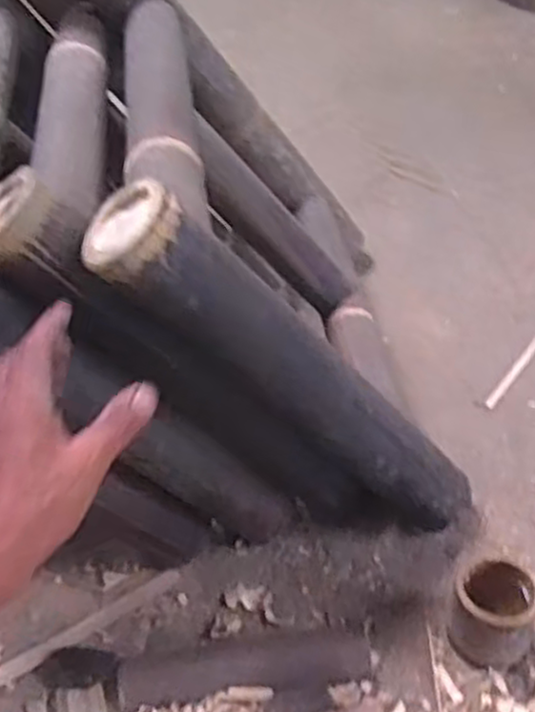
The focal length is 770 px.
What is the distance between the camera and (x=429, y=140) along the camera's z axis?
148.6cm

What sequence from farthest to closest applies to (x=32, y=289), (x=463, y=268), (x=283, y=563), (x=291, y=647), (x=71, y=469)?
1. (x=463, y=268)
2. (x=283, y=563)
3. (x=291, y=647)
4. (x=32, y=289)
5. (x=71, y=469)

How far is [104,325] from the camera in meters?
0.643

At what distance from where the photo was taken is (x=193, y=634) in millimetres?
782

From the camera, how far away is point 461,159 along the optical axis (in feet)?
4.748

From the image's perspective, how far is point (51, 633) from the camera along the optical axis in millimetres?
823

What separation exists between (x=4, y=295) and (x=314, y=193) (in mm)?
602

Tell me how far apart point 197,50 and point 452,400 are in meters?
0.543

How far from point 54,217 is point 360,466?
0.353 metres

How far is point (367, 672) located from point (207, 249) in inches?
17.45

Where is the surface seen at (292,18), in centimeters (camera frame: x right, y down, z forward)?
(6.1, -79.1, 187.2)

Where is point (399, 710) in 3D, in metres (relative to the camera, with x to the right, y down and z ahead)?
(0.124, 0.335, 0.696)

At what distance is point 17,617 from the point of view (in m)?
0.813

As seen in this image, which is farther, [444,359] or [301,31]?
[301,31]

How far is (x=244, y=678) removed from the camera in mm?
737

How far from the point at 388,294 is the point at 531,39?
0.994 metres

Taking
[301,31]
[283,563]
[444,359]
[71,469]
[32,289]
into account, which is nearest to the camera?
[71,469]

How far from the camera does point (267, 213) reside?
0.862 meters

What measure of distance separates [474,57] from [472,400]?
1.066 m

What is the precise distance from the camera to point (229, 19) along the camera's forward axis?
5.977 ft

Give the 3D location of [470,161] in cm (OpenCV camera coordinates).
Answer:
(37.9, -36.0, 144.2)

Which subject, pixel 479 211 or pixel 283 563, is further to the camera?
pixel 479 211

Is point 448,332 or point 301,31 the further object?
point 301,31
